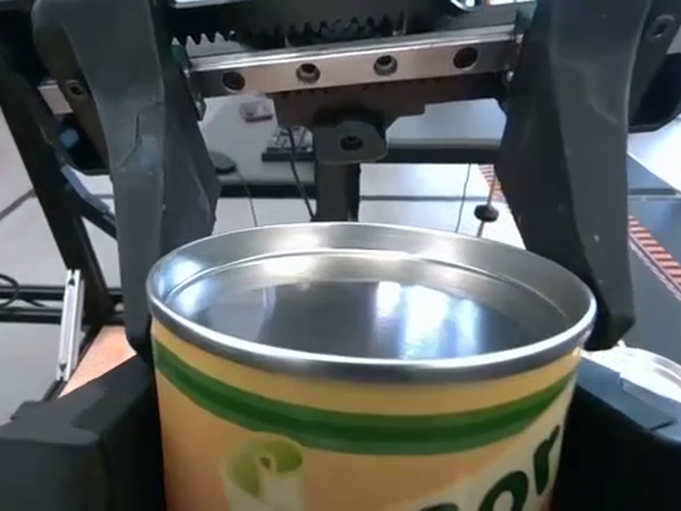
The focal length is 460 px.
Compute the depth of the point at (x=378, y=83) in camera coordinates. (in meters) 0.124 m
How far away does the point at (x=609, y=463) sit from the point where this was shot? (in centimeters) 6.9 cm
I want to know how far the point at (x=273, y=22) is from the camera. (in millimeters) 112 mm
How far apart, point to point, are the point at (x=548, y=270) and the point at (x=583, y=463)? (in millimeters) 32 mm
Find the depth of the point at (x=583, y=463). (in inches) 2.9 in
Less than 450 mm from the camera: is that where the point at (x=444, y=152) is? no
